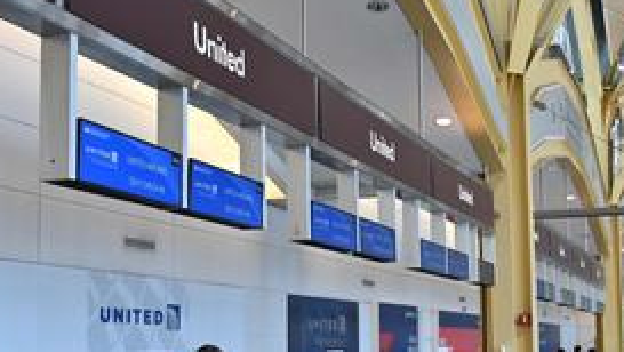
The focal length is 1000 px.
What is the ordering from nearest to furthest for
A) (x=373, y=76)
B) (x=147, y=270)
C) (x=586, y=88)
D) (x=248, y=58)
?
(x=248, y=58) → (x=147, y=270) → (x=373, y=76) → (x=586, y=88)

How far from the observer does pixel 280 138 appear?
635 cm

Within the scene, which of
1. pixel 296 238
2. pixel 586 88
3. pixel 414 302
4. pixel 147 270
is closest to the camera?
pixel 296 238

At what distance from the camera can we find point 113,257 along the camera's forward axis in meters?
7.64

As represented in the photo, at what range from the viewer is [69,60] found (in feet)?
13.2

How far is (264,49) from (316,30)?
14.3ft

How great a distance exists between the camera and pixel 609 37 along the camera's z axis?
77.4 ft

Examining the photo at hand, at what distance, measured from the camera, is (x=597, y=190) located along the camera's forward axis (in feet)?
68.3

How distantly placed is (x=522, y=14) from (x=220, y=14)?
6.68 meters

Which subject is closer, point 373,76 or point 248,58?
point 248,58

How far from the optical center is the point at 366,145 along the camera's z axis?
699 cm

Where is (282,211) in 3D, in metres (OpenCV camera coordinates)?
(-0.30, 0.37, 10.28)

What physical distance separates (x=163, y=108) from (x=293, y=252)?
576 centimetres

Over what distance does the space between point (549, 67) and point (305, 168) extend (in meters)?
8.34

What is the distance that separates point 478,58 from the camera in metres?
10.2

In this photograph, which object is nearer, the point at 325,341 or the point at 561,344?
the point at 325,341

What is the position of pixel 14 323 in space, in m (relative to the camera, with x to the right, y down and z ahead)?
(-1.91, 0.95, 6.49)

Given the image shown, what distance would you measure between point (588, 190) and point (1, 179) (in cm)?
1491

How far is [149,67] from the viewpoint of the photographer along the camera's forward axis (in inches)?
176

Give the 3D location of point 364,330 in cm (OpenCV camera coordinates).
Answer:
(64, 188, 1204)

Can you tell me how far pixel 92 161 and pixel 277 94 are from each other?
1.53 m

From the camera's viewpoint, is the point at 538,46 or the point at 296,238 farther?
the point at 538,46

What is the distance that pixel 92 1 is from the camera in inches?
155
